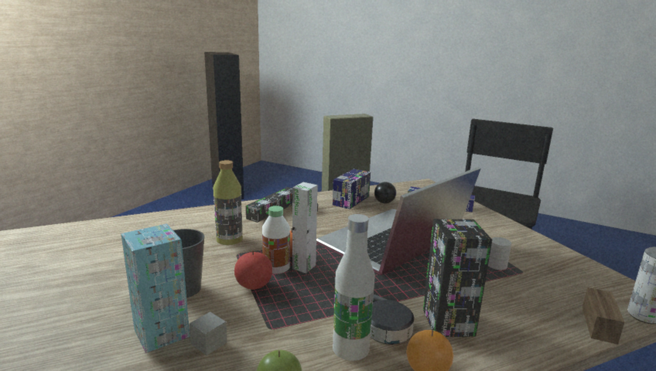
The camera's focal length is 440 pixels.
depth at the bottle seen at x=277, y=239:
0.907 m
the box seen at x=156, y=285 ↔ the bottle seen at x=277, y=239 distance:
0.285 m
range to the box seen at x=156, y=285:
0.672 m
